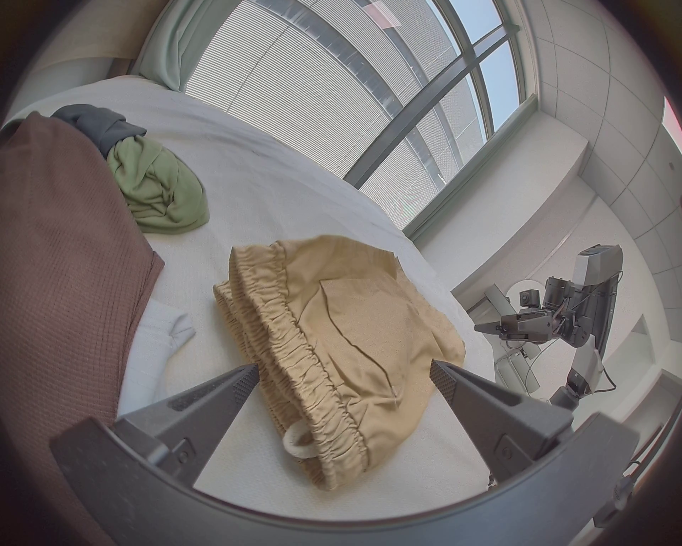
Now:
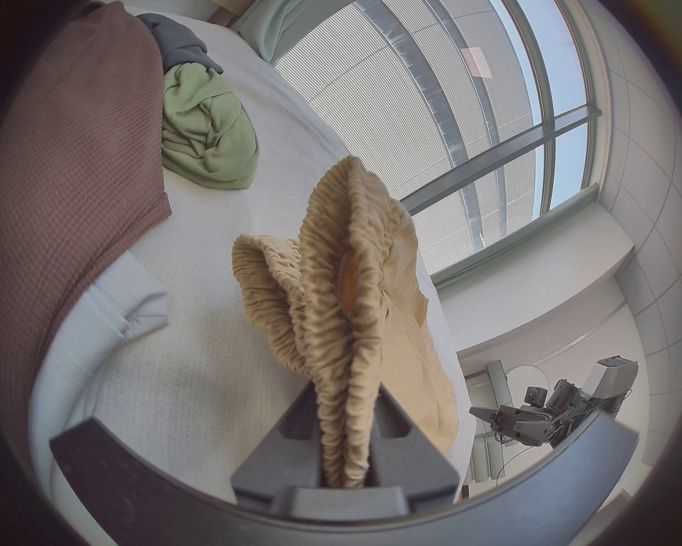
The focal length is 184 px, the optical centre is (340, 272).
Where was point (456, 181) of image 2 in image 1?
[397, 132]
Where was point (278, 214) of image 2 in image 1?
[239, 231]
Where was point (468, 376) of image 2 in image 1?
[470, 309]
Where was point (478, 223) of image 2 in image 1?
[433, 165]
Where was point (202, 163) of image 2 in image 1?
[168, 218]
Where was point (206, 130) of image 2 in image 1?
[160, 192]
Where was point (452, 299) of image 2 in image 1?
[431, 243]
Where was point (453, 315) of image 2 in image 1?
[437, 257]
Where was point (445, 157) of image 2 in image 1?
[381, 113]
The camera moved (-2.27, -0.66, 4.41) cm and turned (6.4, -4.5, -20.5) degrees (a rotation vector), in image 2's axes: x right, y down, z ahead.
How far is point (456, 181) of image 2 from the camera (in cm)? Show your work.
Match in image 1: (397, 132)
Lens distortion: too large to triangulate
Depth ≈ 114.3 cm
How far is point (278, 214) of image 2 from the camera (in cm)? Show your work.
Match in image 1: (239, 231)
Lens distortion: too large to triangulate
Depth ≈ 16.5 cm
